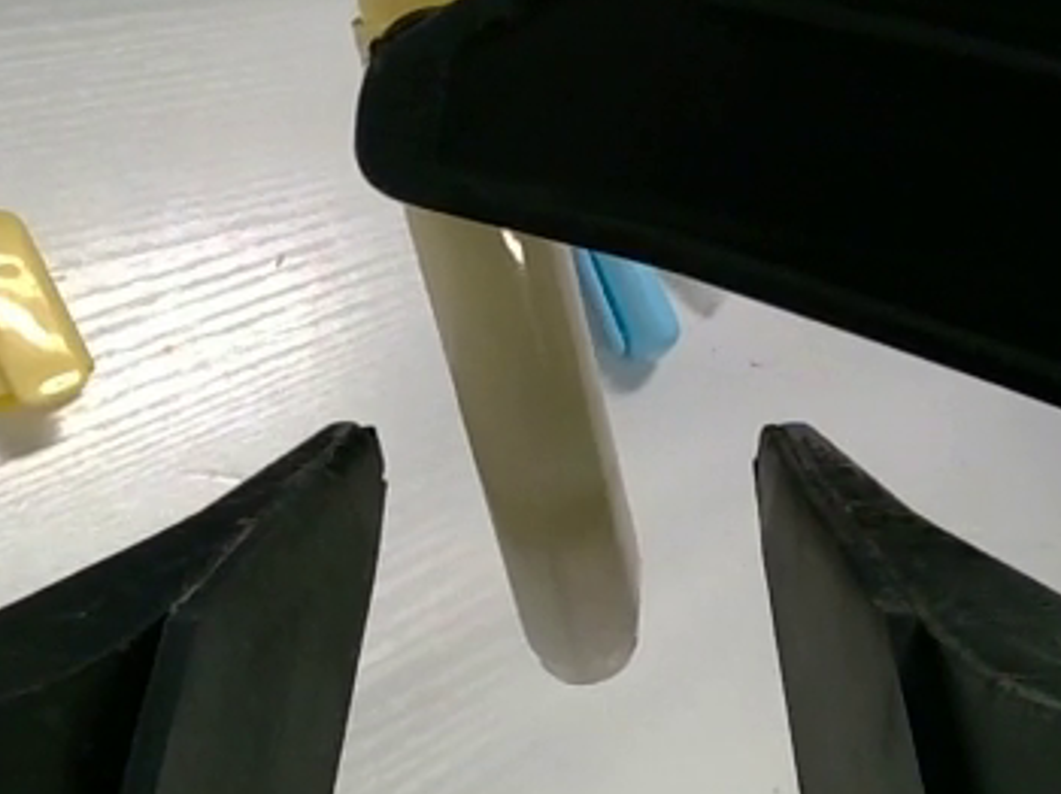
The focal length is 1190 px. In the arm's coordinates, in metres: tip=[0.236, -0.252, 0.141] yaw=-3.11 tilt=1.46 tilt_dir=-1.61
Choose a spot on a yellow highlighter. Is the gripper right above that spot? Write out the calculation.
Yellow highlighter: at (498, 283)
Going straight down, the gripper lands at: (565, 443)
Error right in the picture ~ -0.024 m
Error up in the picture ~ 0.001 m
Picture right, in the arm's axes = (cos(yaw), sin(yaw)) = (cos(-3.11), sin(-3.11)) = (-1.000, -0.032)
Picture up, in the arm's axes = (-sin(yaw), cos(yaw)) = (0.032, -1.000)
Move = error right * picture right + error up * picture up = -0.024 * (-1.000, -0.032) + 0.001 * (0.032, -1.000) = (0.024, 0.000) m
Target = tip + move = (0.236, -0.252) + (0.024, 0.000) = (0.260, -0.252) m
Distance to move = sqrt(0.024**2 + 0.000**2) = 0.024 m
Lined up (within 0.02 m)? 0.024 >= 0.02, so no
